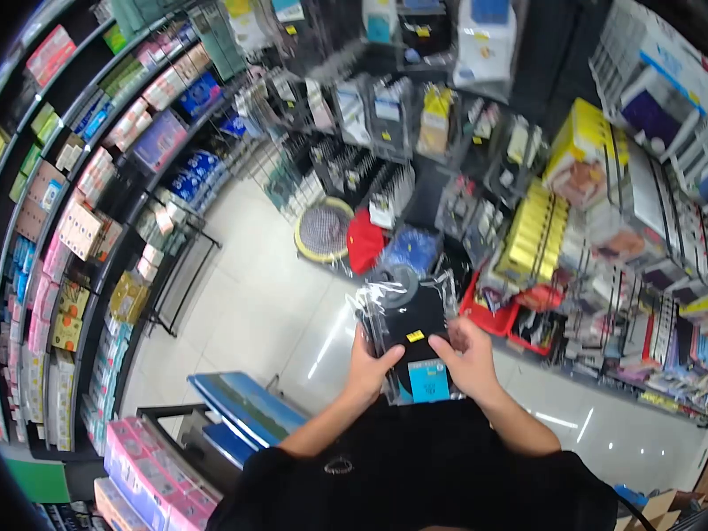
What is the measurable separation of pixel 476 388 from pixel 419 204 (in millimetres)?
962

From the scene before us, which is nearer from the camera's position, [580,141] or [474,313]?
[580,141]

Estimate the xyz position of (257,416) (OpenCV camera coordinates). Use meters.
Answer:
(-0.403, 0.614, 0.938)

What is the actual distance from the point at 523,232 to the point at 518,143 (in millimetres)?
227

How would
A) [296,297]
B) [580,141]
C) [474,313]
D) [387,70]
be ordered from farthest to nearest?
[296,297] > [474,313] > [387,70] > [580,141]

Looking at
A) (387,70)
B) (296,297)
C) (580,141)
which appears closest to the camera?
(580,141)

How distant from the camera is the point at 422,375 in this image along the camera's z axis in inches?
14.68

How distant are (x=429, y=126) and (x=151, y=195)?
7.251ft

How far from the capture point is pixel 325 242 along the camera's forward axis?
1.435 meters

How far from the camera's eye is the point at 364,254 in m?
1.402

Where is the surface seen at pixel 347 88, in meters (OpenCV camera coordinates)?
(-0.025, -0.465, 0.607)

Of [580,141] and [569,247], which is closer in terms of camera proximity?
[580,141]

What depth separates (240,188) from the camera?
6.773 feet

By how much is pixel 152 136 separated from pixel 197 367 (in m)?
1.603

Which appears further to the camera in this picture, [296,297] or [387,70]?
[296,297]

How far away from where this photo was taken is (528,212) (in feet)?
2.010

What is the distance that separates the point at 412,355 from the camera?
0.369 m

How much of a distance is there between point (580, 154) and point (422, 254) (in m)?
0.939

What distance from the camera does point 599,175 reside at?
346 millimetres

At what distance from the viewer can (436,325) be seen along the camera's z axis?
13.80 inches

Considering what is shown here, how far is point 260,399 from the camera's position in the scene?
111.5 cm

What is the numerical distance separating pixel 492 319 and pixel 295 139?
4.060 ft

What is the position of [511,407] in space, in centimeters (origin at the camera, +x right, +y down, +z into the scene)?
(22.4, 20.8, 30.6)
